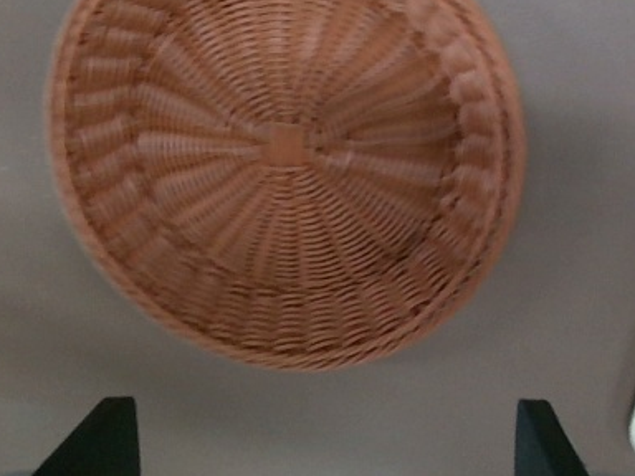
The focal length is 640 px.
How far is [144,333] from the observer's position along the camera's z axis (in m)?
0.522

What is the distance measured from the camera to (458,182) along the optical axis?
404mm

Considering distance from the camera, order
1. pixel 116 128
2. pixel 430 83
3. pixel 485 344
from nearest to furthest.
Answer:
1. pixel 430 83
2. pixel 116 128
3. pixel 485 344

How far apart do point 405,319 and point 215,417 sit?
8.10 inches

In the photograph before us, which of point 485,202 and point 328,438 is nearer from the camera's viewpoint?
point 485,202

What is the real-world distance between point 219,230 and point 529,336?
9.30 inches

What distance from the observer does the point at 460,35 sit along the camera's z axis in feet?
1.124

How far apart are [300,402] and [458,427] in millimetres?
126

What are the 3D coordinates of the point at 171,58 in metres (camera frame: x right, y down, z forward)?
(-0.095, -0.117, 0.422)

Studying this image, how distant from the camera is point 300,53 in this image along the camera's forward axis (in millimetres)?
404

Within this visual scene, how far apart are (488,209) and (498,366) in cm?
15.1

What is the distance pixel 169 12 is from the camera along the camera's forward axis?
0.407 m

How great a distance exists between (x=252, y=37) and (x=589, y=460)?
1.312ft

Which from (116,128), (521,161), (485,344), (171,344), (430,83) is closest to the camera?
(521,161)

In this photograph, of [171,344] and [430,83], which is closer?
[430,83]

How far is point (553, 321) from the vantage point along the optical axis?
45.1 cm

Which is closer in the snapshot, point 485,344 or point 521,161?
point 521,161

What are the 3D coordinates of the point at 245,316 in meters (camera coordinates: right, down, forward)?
(-0.049, 0.054, 0.460)

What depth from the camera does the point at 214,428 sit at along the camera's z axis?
0.543m

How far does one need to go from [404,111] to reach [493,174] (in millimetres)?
74

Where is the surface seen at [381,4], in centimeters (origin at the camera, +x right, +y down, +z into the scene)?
(3.9, -14.3, 38.2)

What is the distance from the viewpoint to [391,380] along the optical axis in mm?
495

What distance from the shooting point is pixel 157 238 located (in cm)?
46.3
